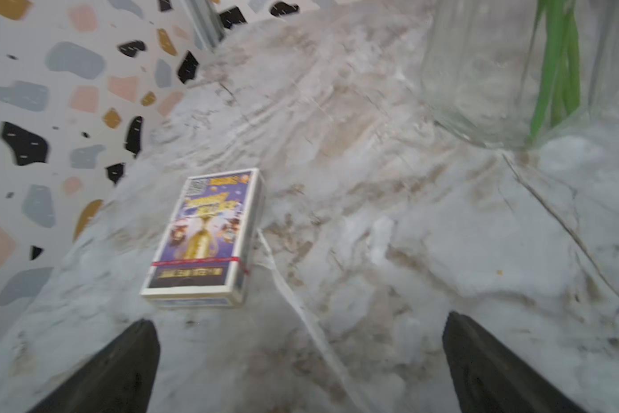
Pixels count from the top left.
(1) The gripper tips — how far from the small printed card box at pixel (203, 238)? Tell me briefly.
Solution: Something like 4.7 inches.
